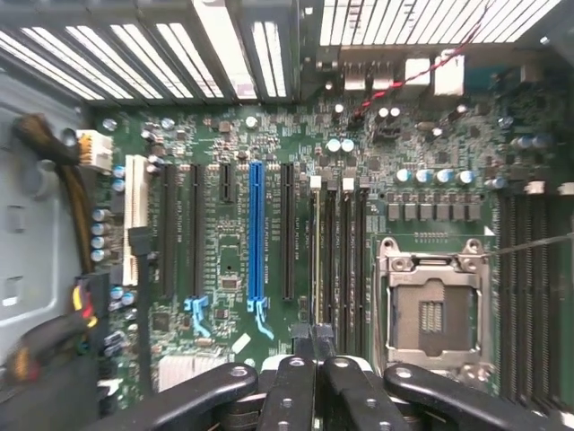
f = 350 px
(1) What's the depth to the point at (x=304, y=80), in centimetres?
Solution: It's about 23.6 centimetres away.
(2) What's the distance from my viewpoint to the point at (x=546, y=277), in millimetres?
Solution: 230 millimetres from the camera.
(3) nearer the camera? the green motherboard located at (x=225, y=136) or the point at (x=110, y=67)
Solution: Closer: the point at (x=110, y=67)
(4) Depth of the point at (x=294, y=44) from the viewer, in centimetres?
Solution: Somewhere near 16.8 centimetres.
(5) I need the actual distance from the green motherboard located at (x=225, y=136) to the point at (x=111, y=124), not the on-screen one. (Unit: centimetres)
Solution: Best guess: 8.2 centimetres.
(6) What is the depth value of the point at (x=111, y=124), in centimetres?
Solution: About 24.8 centimetres.
